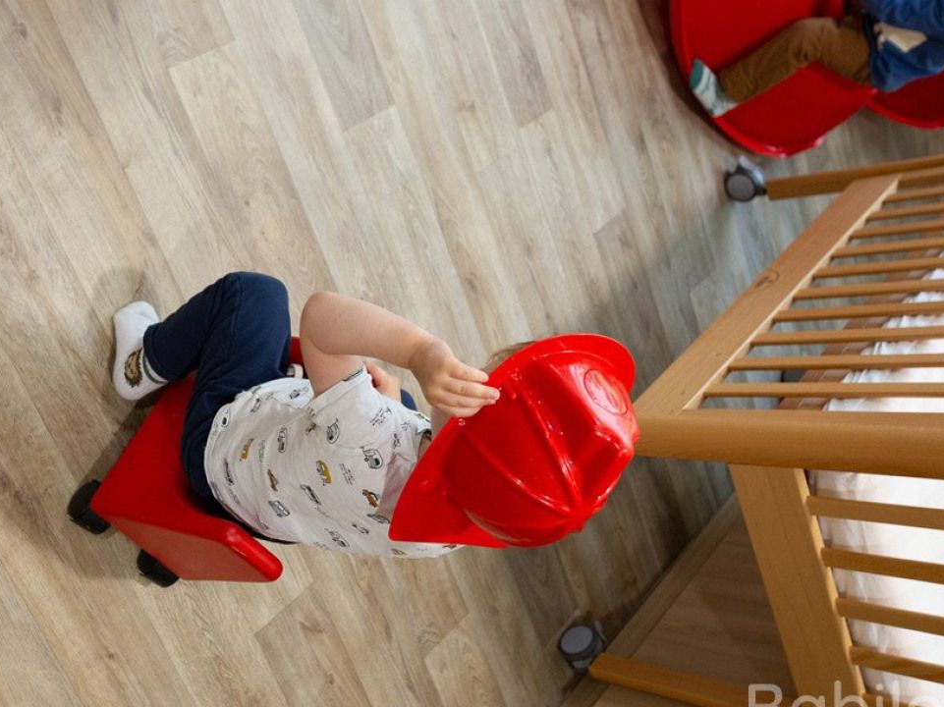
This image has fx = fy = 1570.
distance from camera to the spot at pixel (874, 305): 2.08 meters.
sensor-to-spot at pixel (336, 111) distance: 2.19 meters.
camera-to-brown trousers distance: 2.68 meters.
the red firefighter helmet z-depth: 1.42 meters.
